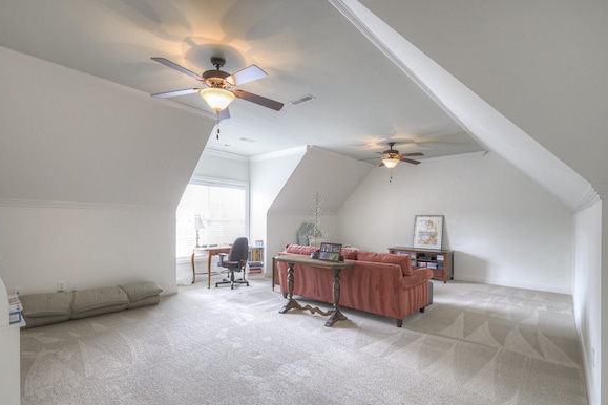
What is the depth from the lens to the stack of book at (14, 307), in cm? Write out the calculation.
Edges: (15, 293), (15, 324)
Physical size across the view ≈ 16.5 cm
Size in the image = 324 - 293 = 31 px
Focal length ≈ 300 px
Depth = focal length * physical size / size in the image = 300 * 16.5 / 31 = 159.7 cm
